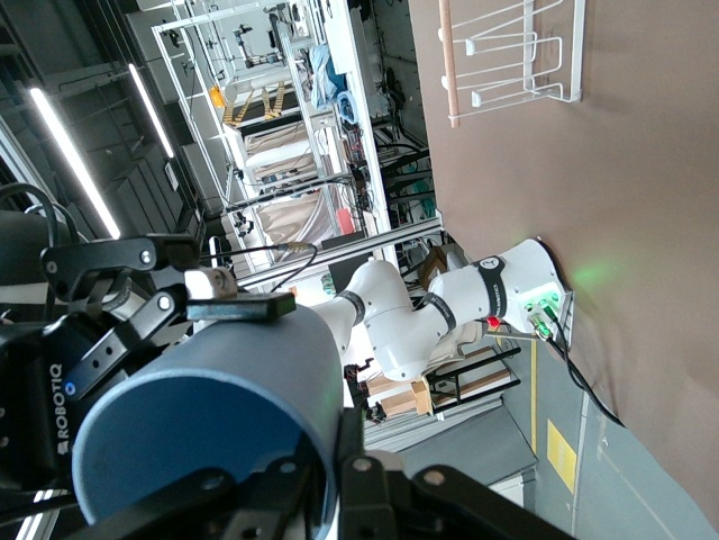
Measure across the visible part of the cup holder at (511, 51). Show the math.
True size ≈ 20.4 cm
Edge pixels: (444, 64), (582, 64)
Apparent size = 582 - 444 = 138 px
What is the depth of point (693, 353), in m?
0.586
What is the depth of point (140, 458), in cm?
14.6
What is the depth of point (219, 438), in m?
0.173
